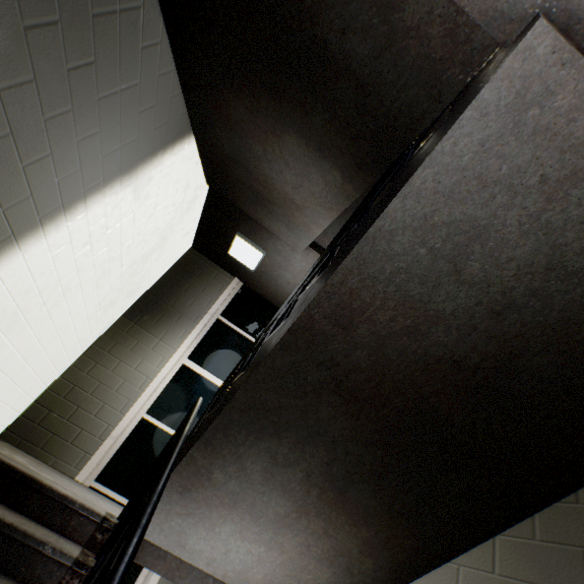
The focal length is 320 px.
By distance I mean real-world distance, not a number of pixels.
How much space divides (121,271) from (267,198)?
1776mm

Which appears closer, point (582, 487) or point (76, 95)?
point (582, 487)

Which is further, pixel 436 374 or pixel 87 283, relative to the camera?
pixel 87 283

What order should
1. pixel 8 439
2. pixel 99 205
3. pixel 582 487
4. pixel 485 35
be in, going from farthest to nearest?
1. pixel 8 439
2. pixel 99 205
3. pixel 582 487
4. pixel 485 35

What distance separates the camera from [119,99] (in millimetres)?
1932

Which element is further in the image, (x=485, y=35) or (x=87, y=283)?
(x=87, y=283)

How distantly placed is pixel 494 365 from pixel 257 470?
1.23 meters

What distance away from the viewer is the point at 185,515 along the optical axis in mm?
1827

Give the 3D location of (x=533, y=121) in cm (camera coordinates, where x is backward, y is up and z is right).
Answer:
(-94, 50, 72)

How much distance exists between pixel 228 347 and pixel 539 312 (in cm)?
439

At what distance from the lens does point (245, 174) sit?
308 centimetres

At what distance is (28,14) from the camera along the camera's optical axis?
1256mm

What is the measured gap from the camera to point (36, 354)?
2.95 metres

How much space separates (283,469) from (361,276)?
1092mm

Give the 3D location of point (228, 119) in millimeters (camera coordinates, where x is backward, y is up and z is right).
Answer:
(-2366, 1261, -459)

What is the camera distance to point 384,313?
1211 mm

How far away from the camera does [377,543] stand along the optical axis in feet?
5.52

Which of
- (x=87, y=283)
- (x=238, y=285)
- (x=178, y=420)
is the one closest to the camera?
(x=87, y=283)

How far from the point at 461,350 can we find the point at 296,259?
11.2ft

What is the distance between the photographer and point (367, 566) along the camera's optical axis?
177 centimetres

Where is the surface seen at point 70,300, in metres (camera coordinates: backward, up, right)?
(-2.89, -0.09, -2.00)

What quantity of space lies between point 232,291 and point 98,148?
3.57m

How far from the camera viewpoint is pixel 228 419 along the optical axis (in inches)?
59.6
